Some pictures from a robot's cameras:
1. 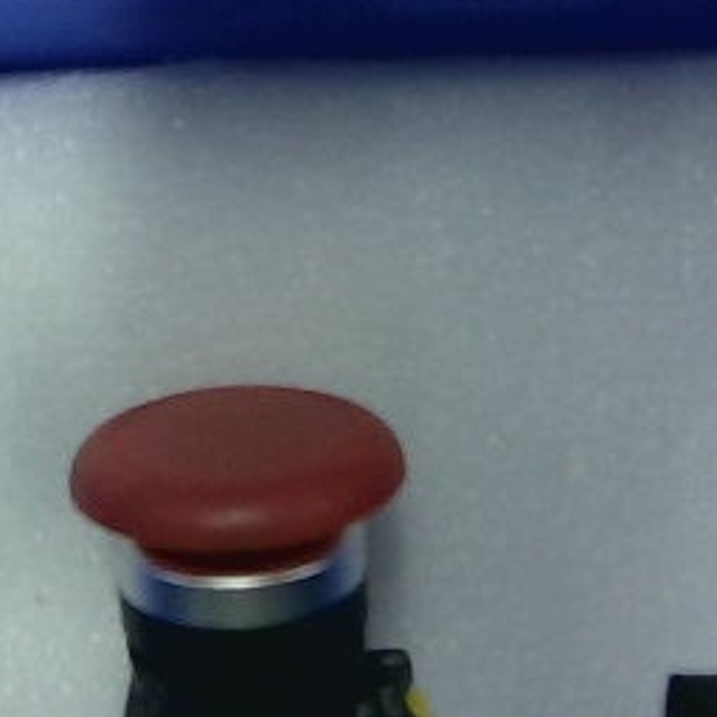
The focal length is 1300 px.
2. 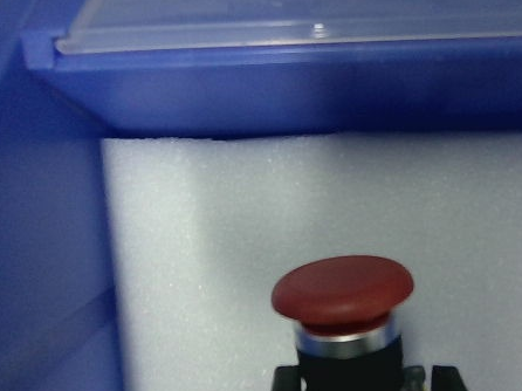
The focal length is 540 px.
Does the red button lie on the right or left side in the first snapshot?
left
